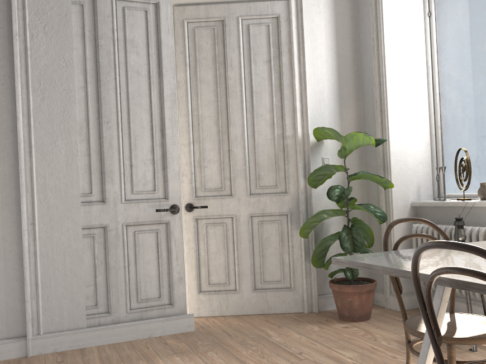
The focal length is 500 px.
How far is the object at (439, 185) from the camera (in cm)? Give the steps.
Edges: (441, 166), (441, 199)
Actual span ≈ 27.8 cm
Span in pixels = 199 - 166 = 33 px
Distance = focal length · actual span / span in pixels = 500 · 27.8 / 33 = 421.2 cm
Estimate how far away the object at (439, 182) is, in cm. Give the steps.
Edges: (441, 166), (440, 199)
Actual span ≈ 28.8 cm
Span in pixels = √((441 - 440)² + (199 - 166)²) = 33 px
Distance = focal length · actual span / span in pixels = 500 · 28.8 / 33 = 436.4 cm
